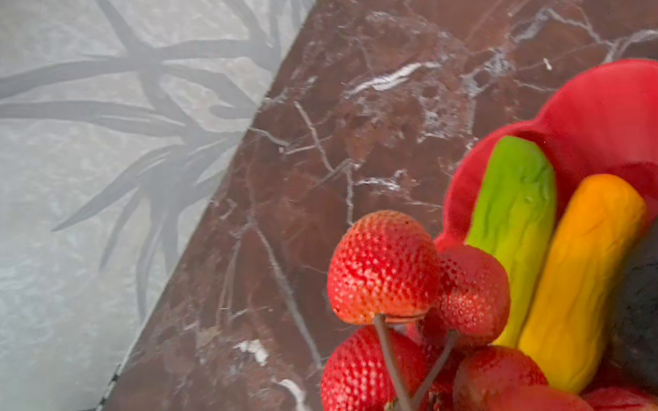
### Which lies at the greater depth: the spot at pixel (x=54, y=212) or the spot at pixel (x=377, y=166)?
spot at pixel (x=54, y=212)

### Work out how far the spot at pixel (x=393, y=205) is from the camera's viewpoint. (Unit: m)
0.39

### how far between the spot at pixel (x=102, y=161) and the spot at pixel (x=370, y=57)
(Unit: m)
0.37

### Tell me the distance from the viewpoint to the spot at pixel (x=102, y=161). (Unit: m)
0.64

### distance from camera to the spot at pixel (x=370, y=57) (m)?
0.49

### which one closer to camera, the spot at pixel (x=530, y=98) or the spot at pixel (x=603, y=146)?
spot at pixel (x=603, y=146)

